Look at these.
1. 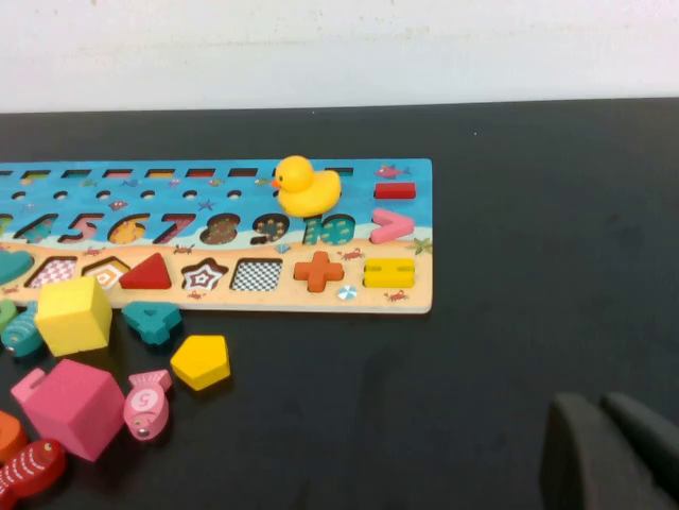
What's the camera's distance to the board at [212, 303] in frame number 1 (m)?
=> Around 0.394 meters.
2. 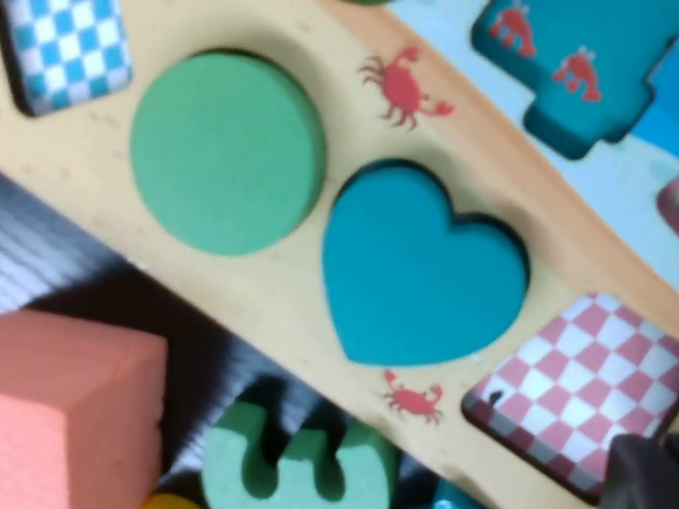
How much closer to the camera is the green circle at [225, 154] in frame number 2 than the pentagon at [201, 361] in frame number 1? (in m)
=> 0.253 meters.
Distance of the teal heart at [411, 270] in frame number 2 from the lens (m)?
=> Around 0.095 meters.
